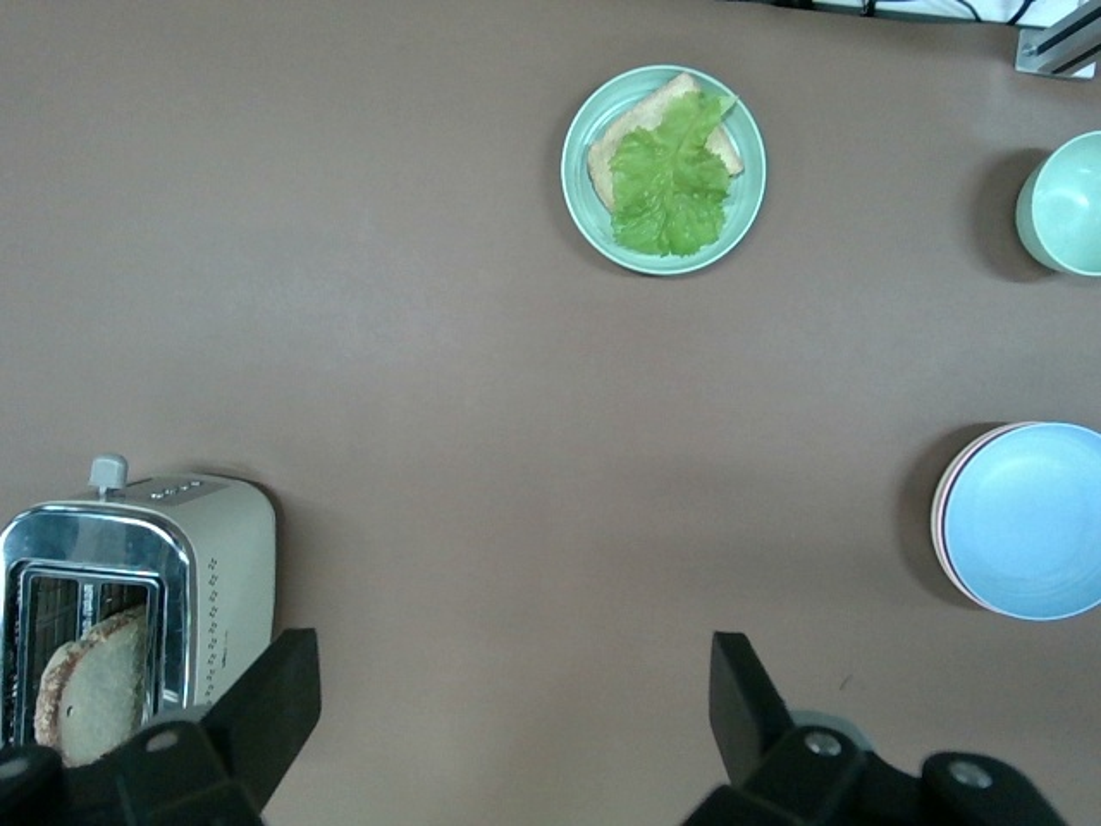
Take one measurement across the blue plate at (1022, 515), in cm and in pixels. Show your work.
Physical size ≈ 19.4 cm
Edge pixels: (1022, 427), (1022, 618)
Size in pixels = 618 - 427 = 191 px
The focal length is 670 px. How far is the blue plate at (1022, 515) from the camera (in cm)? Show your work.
Distance from the camera = focal length · physical size / size in pixels = 670 · 19.4 / 191 = 68.1 cm
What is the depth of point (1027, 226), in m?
0.661
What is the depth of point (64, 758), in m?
0.479
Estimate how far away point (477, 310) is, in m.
0.669
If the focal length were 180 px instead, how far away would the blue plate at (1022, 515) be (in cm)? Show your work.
Distance from the camera = focal length · physical size / size in pixels = 180 · 19.4 / 191 = 18.3 cm
